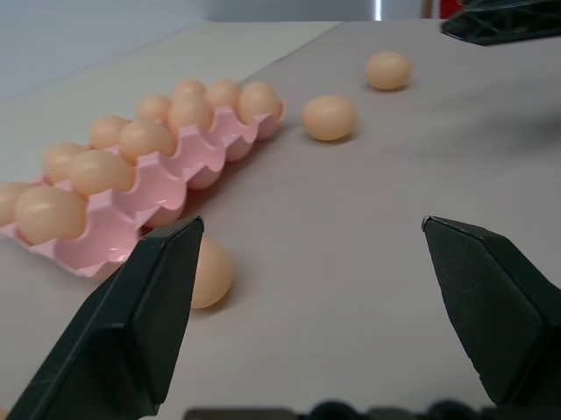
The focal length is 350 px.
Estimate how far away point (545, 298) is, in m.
0.062
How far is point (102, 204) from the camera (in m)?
0.226
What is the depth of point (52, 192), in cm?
22.4
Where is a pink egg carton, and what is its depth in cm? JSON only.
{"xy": [117, 213], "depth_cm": 22.7}
